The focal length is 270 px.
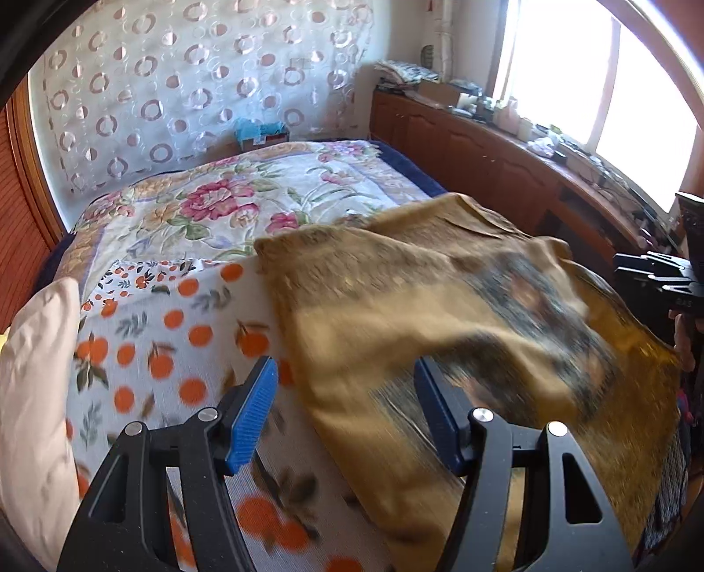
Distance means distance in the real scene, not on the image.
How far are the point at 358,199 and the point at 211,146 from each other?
128.2cm

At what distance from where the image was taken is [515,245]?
10.04 inches

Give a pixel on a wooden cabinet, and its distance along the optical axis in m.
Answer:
[484, 162], 1.168 m

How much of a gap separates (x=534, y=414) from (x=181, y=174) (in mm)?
1281

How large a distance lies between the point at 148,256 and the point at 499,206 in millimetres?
1501

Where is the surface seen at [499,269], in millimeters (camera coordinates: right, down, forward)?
(146, -27, 228)

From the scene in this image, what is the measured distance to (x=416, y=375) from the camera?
0.105 m

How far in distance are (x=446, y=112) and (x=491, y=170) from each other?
1.466 ft

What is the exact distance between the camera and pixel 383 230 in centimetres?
25.6

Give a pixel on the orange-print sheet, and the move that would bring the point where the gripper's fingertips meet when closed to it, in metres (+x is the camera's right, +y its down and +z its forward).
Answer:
[176, 335], offset (-0.129, -0.006, 0.049)

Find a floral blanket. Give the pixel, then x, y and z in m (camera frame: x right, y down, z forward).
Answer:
(247, 206), at (-0.298, -0.276, 0.764)

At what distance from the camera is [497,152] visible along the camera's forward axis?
107.1 cm

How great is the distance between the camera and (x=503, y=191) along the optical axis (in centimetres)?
114.0

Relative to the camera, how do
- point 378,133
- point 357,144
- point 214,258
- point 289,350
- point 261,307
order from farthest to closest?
point 378,133 > point 357,144 > point 214,258 > point 261,307 > point 289,350

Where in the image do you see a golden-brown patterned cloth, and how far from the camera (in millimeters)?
(462,316), 186 millimeters

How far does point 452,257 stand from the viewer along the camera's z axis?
0.826 feet

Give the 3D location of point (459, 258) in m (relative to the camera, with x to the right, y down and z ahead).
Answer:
(0.111, -0.038, 0.248)

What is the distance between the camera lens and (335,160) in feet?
3.405

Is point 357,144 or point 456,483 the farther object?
point 357,144

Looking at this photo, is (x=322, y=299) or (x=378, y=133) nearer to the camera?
(x=322, y=299)

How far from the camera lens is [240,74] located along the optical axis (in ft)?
3.848

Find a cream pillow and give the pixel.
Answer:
[31, 396]
